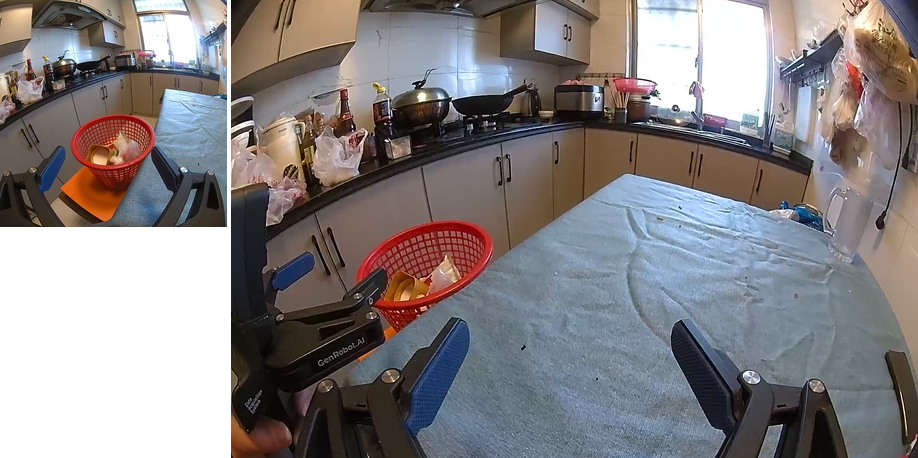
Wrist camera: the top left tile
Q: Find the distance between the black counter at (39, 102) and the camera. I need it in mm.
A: 497 mm
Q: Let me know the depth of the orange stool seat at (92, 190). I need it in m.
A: 0.28 m
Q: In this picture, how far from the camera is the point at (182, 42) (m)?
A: 1.36 m
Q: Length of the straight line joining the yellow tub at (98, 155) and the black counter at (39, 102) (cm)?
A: 46 cm
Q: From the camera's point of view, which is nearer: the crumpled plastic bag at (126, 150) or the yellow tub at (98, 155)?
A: The crumpled plastic bag
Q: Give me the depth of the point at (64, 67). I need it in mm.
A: 821 mm
